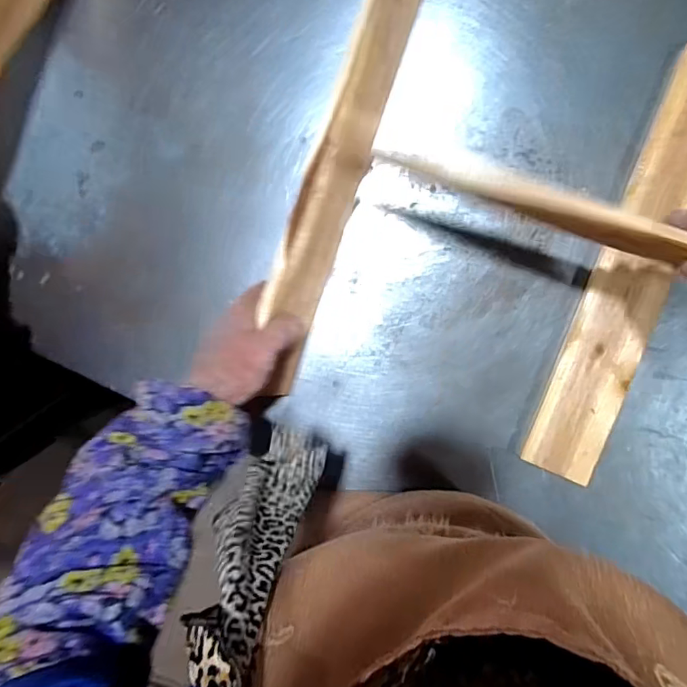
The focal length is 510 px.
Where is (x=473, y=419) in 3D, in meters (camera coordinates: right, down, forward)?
(0.149, 0.084, 0.578)

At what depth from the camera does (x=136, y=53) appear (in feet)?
1.829

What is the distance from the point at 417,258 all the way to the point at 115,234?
0.344 meters

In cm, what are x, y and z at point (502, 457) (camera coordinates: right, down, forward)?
(18.0, 12.6, 57.5)

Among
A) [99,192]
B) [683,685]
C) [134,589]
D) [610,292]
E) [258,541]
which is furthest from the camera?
[99,192]

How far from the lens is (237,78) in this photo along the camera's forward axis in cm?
56.1

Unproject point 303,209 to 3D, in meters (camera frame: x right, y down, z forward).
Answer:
(-0.039, -0.134, 0.501)

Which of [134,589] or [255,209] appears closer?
[134,589]

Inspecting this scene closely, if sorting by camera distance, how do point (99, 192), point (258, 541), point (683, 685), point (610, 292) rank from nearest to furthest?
point (683, 685)
point (258, 541)
point (610, 292)
point (99, 192)

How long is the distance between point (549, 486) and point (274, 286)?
0.370m

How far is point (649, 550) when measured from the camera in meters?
0.556

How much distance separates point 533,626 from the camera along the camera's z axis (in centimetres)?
18.5

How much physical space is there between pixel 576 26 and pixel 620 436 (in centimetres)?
45.8

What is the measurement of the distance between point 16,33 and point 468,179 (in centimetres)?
48.7

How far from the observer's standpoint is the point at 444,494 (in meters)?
0.483

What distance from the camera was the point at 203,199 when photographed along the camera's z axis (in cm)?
57.1

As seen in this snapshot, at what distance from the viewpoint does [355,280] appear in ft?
1.878

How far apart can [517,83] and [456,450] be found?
1.364 ft

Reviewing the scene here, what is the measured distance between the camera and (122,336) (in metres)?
0.605

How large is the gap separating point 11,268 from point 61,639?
0.412 meters

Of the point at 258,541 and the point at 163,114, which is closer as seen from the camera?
the point at 258,541

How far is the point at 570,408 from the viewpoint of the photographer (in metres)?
0.548

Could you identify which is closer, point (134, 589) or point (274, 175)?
point (134, 589)
